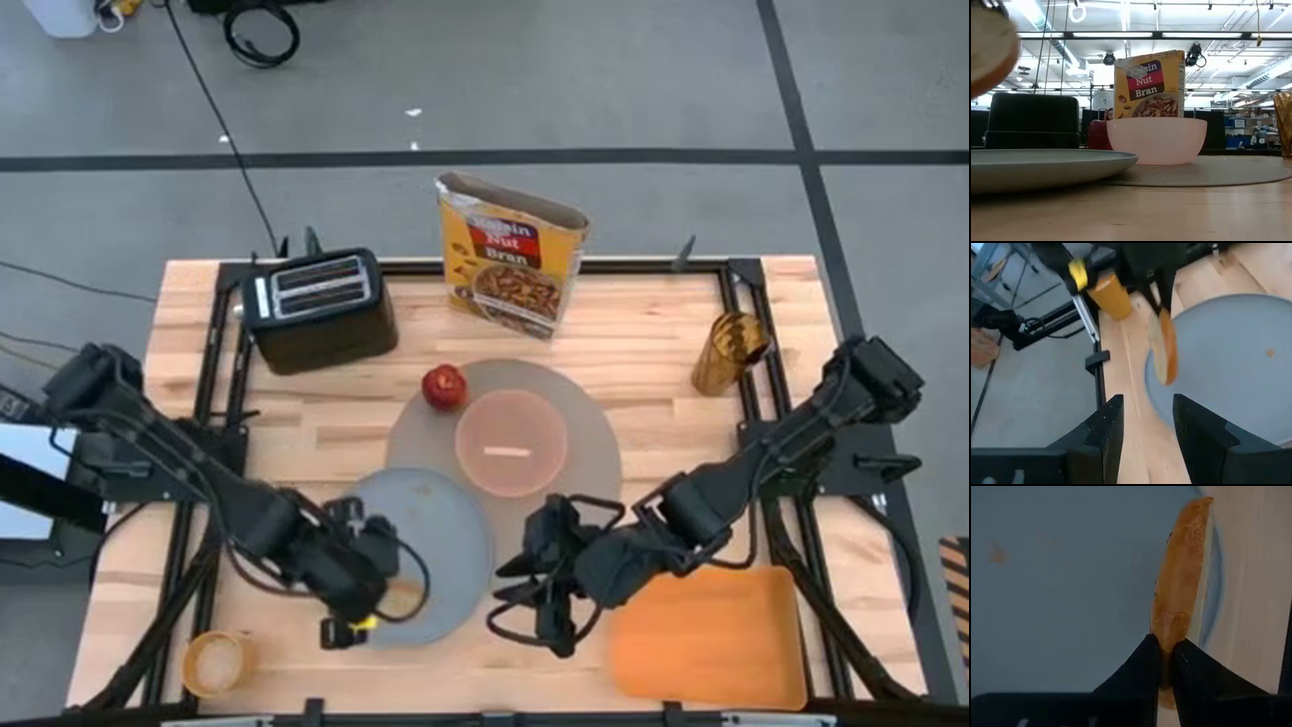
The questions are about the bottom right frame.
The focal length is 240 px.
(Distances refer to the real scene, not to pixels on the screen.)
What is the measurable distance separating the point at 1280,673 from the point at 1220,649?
7.8cm

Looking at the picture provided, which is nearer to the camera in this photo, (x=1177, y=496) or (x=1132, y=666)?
(x=1132, y=666)

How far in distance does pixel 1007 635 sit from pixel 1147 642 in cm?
16.5

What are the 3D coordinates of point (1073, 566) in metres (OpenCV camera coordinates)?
(-0.051, -0.035, 0.217)

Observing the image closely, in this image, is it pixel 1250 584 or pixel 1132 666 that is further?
pixel 1250 584

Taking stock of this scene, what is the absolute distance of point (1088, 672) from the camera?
0.728ft

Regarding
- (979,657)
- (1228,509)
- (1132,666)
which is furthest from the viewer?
(1228,509)

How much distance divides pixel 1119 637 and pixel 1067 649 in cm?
4.7

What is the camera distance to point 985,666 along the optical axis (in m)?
0.211

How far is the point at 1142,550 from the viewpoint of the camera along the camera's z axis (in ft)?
0.724

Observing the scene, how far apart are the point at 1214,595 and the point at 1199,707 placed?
191 millimetres

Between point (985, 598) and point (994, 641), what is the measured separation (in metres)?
0.037

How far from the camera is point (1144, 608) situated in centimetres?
22.4

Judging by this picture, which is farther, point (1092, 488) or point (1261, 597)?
point (1261, 597)

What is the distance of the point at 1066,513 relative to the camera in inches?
8.35

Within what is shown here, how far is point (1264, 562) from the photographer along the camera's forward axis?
243 millimetres

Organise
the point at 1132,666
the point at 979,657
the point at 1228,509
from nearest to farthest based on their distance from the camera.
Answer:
the point at 1132,666 < the point at 979,657 < the point at 1228,509

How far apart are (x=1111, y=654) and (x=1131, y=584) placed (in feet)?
0.220

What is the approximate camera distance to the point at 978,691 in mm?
213

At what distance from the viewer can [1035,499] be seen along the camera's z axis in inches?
8.22

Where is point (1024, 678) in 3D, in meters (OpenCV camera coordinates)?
(-0.092, 0.062, 0.215)

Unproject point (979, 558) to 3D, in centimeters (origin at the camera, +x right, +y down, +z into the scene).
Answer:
(-12.7, -4.0, 20.8)

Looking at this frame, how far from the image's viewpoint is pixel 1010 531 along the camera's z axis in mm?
209
